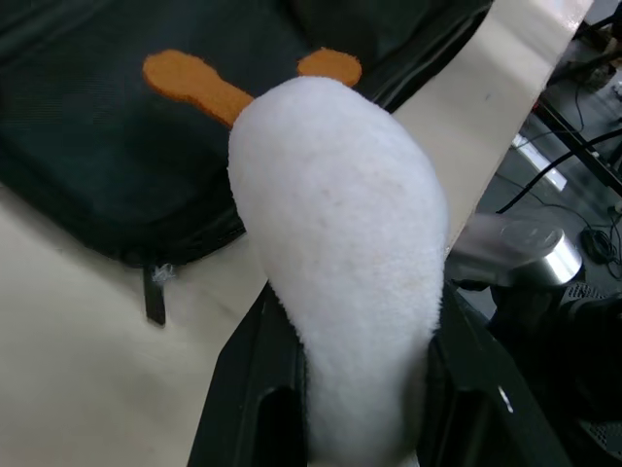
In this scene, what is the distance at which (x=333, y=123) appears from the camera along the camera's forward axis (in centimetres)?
6.8

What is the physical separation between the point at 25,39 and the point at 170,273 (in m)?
0.104

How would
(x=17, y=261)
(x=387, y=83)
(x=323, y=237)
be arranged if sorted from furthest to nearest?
1. (x=387, y=83)
2. (x=17, y=261)
3. (x=323, y=237)

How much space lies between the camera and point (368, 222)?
6.0 cm

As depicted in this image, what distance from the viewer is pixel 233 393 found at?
56mm

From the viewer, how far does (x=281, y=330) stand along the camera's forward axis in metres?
0.062

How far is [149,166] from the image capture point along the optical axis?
0.152 metres

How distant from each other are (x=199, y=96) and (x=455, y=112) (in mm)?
191

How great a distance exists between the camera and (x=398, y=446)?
0.063 m

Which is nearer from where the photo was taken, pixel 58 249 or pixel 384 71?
pixel 58 249

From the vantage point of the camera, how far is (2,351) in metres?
0.118

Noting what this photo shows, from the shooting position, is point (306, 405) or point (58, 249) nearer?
point (306, 405)

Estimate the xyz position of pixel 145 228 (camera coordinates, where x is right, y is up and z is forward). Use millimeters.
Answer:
(-63, 2, 144)

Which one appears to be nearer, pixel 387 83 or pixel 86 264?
pixel 86 264

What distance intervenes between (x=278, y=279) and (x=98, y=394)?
9.3 centimetres

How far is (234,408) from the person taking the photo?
5.5 centimetres

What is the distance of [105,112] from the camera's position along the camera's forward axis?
5.91 inches

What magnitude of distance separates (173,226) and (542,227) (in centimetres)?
39.1

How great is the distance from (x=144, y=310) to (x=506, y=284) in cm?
38.0

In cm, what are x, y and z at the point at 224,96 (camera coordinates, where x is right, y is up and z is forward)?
(-2.5, 3.8, 10.8)

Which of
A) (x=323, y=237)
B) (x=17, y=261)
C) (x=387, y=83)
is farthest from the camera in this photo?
(x=387, y=83)

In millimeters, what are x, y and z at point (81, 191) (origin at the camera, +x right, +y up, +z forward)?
(-86, 15, 140)
